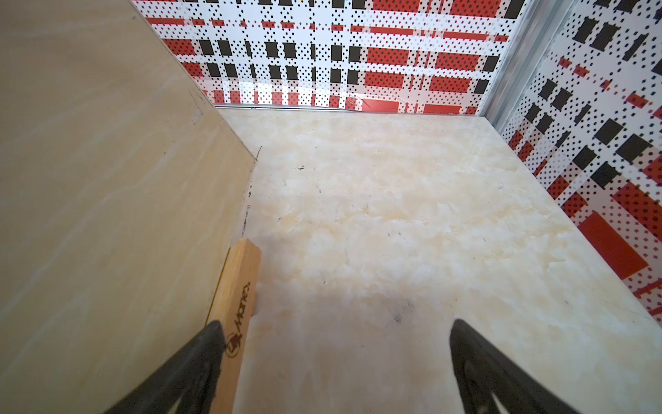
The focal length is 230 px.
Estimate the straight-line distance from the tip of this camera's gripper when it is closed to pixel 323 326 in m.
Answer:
0.086

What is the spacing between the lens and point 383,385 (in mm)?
151

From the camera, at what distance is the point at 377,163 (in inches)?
12.11

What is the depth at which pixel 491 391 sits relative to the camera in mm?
76

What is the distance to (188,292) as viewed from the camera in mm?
120

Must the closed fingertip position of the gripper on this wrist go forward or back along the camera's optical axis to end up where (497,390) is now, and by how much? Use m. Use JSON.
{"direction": "back", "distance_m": 0.023}

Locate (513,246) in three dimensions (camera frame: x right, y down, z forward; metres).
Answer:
(0.176, 0.039, 0.225)

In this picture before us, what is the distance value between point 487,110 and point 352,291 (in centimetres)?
42.1

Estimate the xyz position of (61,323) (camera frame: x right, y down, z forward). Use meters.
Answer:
(-0.090, 0.037, 0.077)

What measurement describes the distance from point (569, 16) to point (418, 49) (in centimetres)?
19.1

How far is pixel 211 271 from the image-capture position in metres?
0.136

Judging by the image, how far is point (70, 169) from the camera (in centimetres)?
9.0

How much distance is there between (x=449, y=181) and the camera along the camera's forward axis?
28.5 centimetres

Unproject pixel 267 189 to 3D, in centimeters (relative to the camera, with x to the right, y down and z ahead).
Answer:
(-7.6, -1.5, 26.9)

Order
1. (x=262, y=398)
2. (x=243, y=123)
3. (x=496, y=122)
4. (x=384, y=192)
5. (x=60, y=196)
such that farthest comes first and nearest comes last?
(x=496, y=122) → (x=243, y=123) → (x=384, y=192) → (x=262, y=398) → (x=60, y=196)

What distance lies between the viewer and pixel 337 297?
189mm

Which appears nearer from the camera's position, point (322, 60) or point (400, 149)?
point (400, 149)

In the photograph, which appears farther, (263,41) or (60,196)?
(263,41)

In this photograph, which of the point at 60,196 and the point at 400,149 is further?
the point at 400,149

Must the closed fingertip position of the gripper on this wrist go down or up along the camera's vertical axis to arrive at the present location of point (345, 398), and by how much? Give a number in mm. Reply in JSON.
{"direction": "down", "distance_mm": 64}

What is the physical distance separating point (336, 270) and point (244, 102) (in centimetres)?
38.0

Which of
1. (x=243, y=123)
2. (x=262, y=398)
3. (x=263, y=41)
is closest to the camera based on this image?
(x=262, y=398)

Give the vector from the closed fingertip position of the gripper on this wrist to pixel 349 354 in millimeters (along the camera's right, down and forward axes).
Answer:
(11, 48, 67)

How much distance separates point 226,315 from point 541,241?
286 mm

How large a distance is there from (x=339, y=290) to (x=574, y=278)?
0.209m

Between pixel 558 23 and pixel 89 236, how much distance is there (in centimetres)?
52.5

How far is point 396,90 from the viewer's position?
1.391 ft
